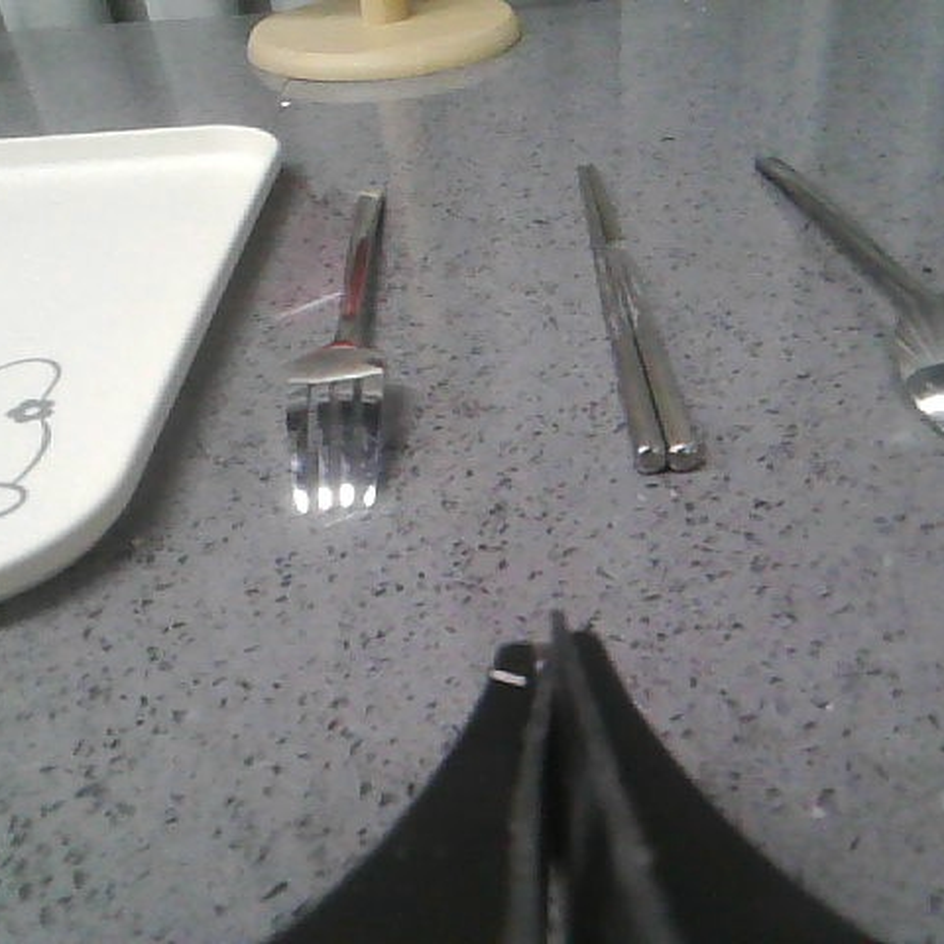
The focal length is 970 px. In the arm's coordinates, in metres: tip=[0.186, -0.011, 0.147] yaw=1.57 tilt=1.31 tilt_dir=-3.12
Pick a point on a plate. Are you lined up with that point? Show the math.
Plate: pixel (77, 254)
Going straight down, the gripper lands at: (588, 903)
Offset right in the picture ~ -0.161 m
Offset up in the picture ~ 0.230 m
Picture right, in the arm's axes = (cos(yaw), sin(yaw)) = (cos(1.57), sin(1.57)) = (0.001, 1.000)
Picture up, in the arm's axes = (-sin(yaw), cos(yaw)) = (-1.000, 0.001)
Move = offset right * picture right + offset up * picture up = -0.161 * (0.001, 1.000) + 0.230 * (-1.000, 0.001) = (-0.230, -0.161) m
Goal = tip + move = (0.186, -0.011) + (-0.230, -0.161) = (-0.044, -0.172) m
Length of the move = sqrt((-0.230)**2 + (-0.161)**2) = 0.281 m
Lined up (within 0.02 m)? 0.281 >= 0.02, so no
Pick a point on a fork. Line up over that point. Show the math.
Fork: pixel (335, 378)
Going straight down, the gripper lands at: (588, 903)
Offset right in the picture ~ -0.056 m
Offset up in the picture ~ 0.130 m
Picture right, in the arm's axes = (cos(yaw), sin(yaw)) = (cos(1.57), sin(1.57)) = (0.001, 1.000)
Picture up, in the arm's axes = (-sin(yaw), cos(yaw)) = (-1.000, 0.001)
Move = offset right * picture right + offset up * picture up = -0.056 * (0.001, 1.000) + 0.130 * (-1.000, 0.001) = (-0.130, -0.056) m
Goal = tip + move = (0.186, -0.011) + (-0.130, -0.056) = (0.056, -0.067) m
Length of the move = sqrt((-0.130)**2 + (-0.056)**2) = 0.142 m
Lined up before the move (within 0.02 m)? 0.142 >= 0.02, so no
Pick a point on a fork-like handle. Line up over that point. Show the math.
Fork-like handle: pixel (366, 227)
Going straight down, the gripper lands at: (588, 903)
Offset right in the picture ~ -0.064 m
Offset up in the picture ~ 0.235 m
Picture right, in the arm's axes = (cos(yaw), sin(yaw)) = (cos(1.57), sin(1.57)) = (0.001, 1.000)
Picture up, in the arm's axes = (-sin(yaw), cos(yaw)) = (-1.000, 0.001)
Move = offset right * picture right + offset up * picture up = -0.064 * (0.001, 1.000) + 0.235 * (-1.000, 0.001) = (-0.235, -0.064) m
Goal = tip + move = (0.186, -0.011) + (-0.235, -0.064) = (-0.049, -0.075) m
Length of the move = sqrt((-0.235)**2 + (-0.064)**2) = 0.244 m
Lined up before the move (within 0.02 m)? 0.244 >= 0.02, so no
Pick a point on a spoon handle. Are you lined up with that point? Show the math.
Spoon handle: pixel (803, 191)
Going straight down, the gripper lands at: (588, 903)
Offset right in the picture ~ 0.085 m
Offset up in the picture ~ 0.247 m
Picture right, in the arm's axes = (cos(yaw), sin(yaw)) = (cos(1.57), sin(1.57)) = (0.001, 1.000)
Picture up, in the arm's axes = (-sin(yaw), cos(yaw)) = (-1.000, 0.001)
Move = offset right * picture right + offset up * picture up = 0.085 * (0.001, 1.000) + 0.247 * (-1.000, 0.001) = (-0.247, 0.085) m
Goal = tip + move = (0.186, -0.011) + (-0.247, 0.085) = (-0.061, 0.074) m
Length of the move = sqrt((-0.247)**2 + 0.085**2) = 0.261 m
Lined up (within 0.02 m)? 0.261 >= 0.02, so no
